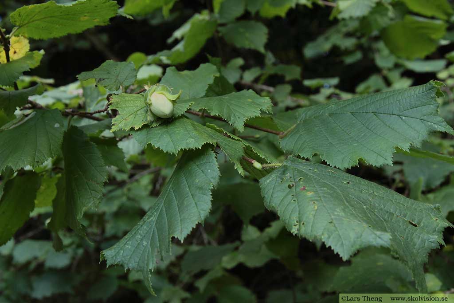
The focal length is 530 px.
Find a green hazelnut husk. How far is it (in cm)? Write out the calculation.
Position in the image: (161, 100)
Endpoints: (150, 87), (172, 116)
Size in pixels = sqrt((172 - 150)^2 + (116 - 87)^2) = 36 px
Physical size ≈ 2.1 cm
Depth = focal length * physical size / size in pixels = 530 * 2.1 / 36 = 30.9 cm
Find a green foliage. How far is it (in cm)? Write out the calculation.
Position in the image: (351, 213)
Endpoints: (261, 181), (438, 243)
Size in pixels = sqrt((438 - 261)^2 + (243 - 181)^2) = 188 px
Physical size ≈ 10.3 cm
Depth = focal length * physical size / size in pixels = 530 * 10.3 / 188 = 29.0 cm
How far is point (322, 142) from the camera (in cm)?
34.1
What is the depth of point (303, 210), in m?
0.288
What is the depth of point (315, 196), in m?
0.294
